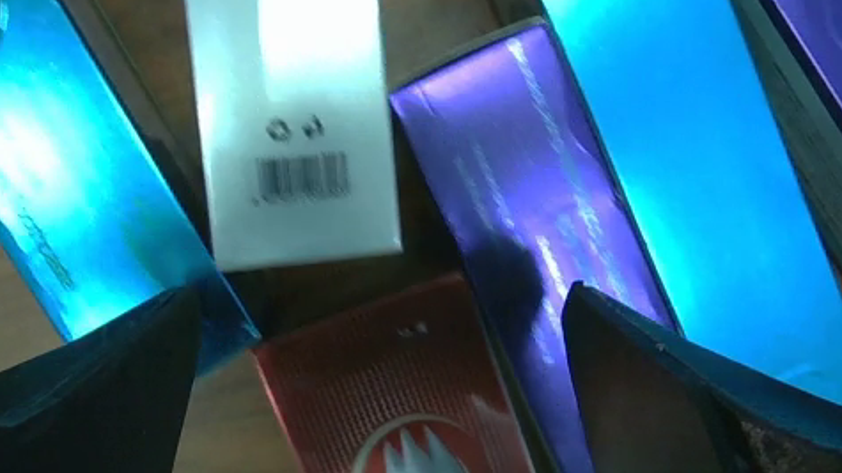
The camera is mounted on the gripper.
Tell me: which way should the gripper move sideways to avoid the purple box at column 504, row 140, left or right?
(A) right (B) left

(B)

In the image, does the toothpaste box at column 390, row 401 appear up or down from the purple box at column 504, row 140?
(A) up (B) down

(B)

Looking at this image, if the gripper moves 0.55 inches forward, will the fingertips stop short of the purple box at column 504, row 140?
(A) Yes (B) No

(A)

